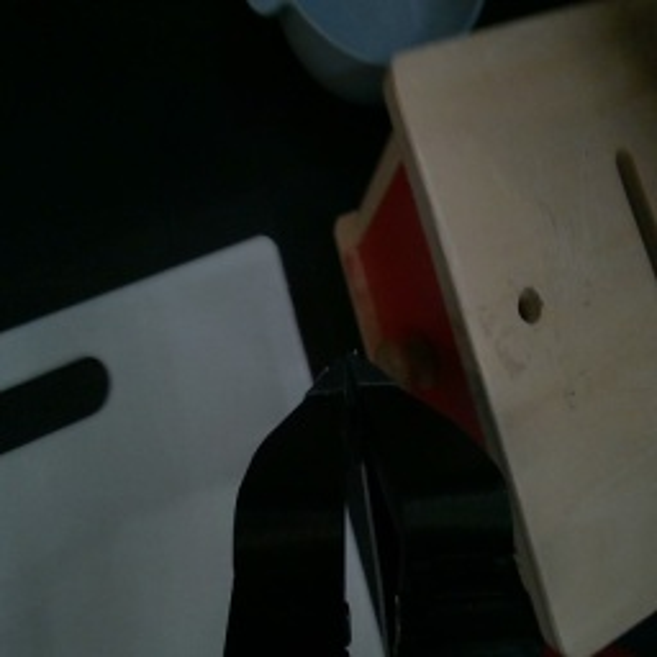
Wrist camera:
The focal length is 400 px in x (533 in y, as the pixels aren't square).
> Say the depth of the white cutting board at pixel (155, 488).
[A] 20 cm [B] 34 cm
[A]
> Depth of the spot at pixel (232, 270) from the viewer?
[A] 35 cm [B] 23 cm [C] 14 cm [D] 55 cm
[B]
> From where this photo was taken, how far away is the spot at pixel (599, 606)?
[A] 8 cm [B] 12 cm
[B]
